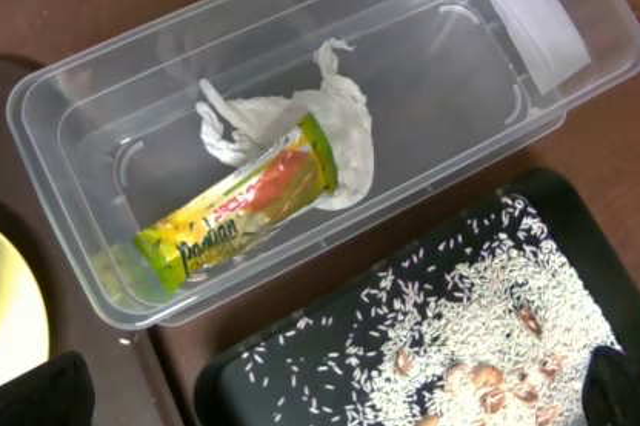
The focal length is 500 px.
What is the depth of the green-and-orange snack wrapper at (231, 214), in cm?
30.6
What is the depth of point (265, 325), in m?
0.329
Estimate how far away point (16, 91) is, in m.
0.233
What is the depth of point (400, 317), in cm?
33.4
